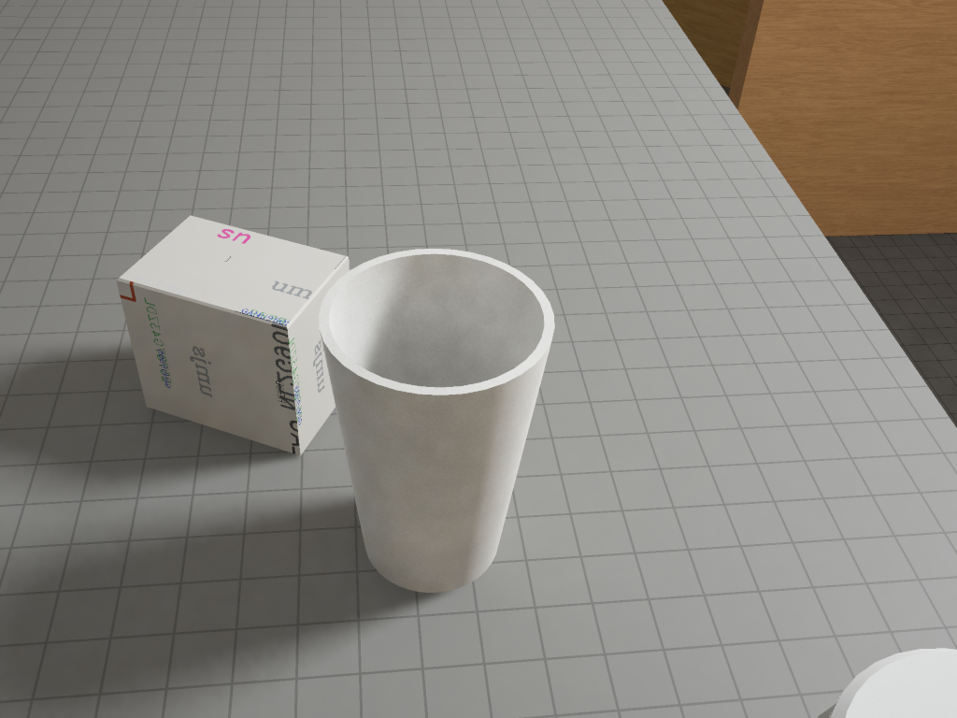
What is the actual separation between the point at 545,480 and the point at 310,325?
0.11 metres

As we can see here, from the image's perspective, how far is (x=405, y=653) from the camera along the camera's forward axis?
0.31 m

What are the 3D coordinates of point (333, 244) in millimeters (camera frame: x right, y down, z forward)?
(-73, -57, 488)

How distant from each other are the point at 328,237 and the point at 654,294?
0.17m

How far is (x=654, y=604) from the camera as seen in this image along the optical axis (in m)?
0.33

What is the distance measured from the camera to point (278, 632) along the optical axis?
31.7cm

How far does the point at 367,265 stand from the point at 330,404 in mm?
105

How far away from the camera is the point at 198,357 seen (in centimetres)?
36.2

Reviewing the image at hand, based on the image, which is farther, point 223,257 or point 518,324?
point 223,257

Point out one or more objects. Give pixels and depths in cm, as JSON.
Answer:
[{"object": "cup", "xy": [434, 437], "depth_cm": 27.1}]

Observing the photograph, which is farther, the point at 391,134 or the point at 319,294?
the point at 391,134

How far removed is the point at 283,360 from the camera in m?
0.35

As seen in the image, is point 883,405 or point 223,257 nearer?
point 223,257

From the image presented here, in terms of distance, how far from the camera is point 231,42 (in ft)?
2.18

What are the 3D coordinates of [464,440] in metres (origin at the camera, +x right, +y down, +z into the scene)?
(-0.004, 0.023, 0.274)

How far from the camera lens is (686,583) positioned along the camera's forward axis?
1.115 feet

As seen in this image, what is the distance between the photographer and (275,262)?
1.192 ft

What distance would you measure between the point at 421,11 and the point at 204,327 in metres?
0.45
